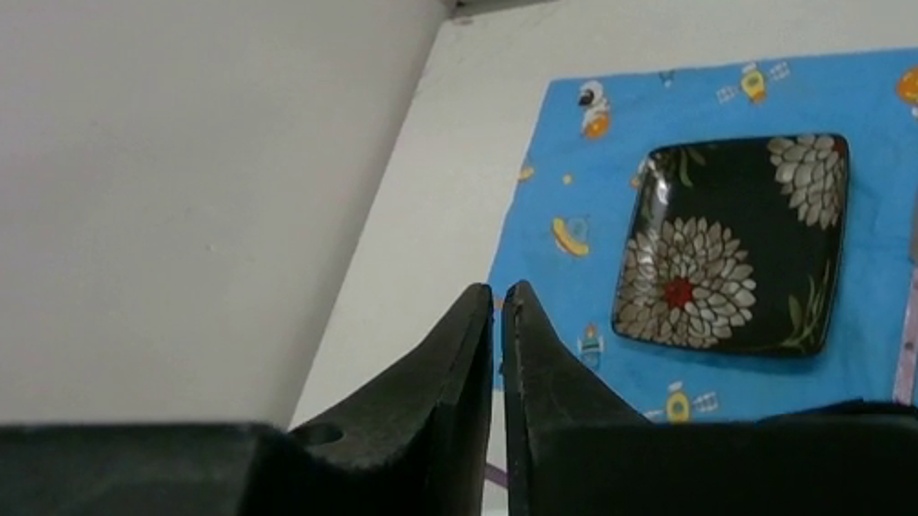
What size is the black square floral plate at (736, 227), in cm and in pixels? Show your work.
Real span ≈ 18.7 cm
Opposite edges: (718, 350), (743, 140)
Span in pixels = √((743 - 718)² + (350 - 140)²) = 211 px
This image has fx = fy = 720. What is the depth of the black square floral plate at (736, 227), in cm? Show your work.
Distance from the camera = focal length × real span / span in pixels = 720 × 18.7 / 211 = 63.8 cm
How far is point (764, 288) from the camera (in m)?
0.58
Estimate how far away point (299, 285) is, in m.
0.94
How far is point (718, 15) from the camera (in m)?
0.74
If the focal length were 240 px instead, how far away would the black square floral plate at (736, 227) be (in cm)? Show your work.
Distance from the camera = focal length × real span / span in pixels = 240 × 18.7 / 211 = 21.3 cm
